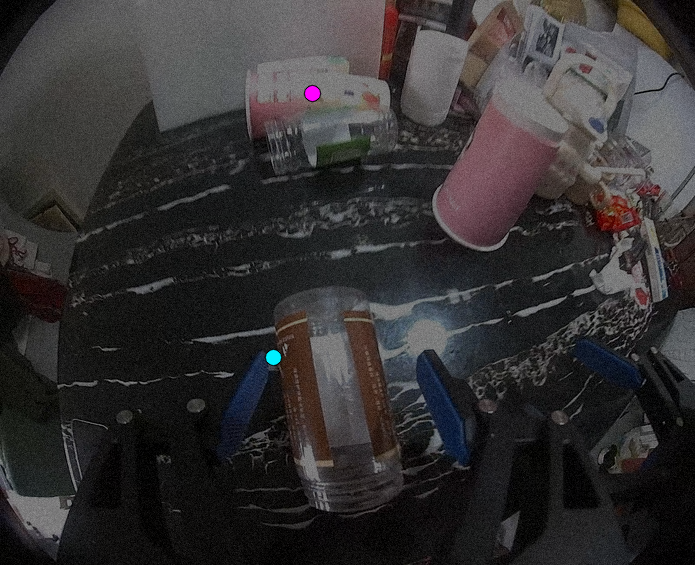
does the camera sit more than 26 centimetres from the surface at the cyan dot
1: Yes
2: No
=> 2
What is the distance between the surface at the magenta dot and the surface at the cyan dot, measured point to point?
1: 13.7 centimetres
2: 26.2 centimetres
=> 2
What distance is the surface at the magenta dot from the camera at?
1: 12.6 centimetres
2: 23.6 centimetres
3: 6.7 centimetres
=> 2
